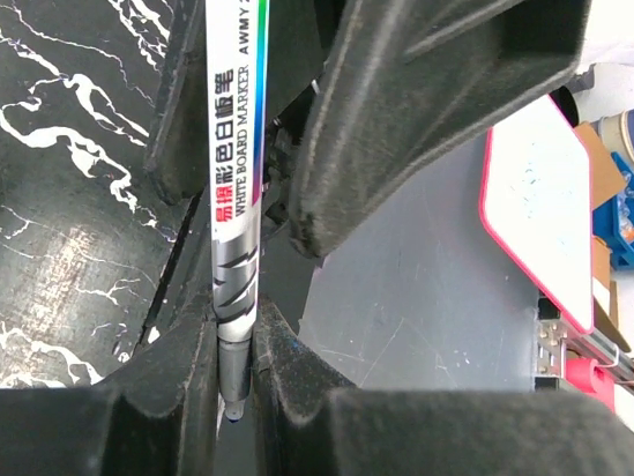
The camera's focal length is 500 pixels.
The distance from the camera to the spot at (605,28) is 32 cm.
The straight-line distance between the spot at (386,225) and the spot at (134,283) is 27 cm.
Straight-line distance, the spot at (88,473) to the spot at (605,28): 37 cm.
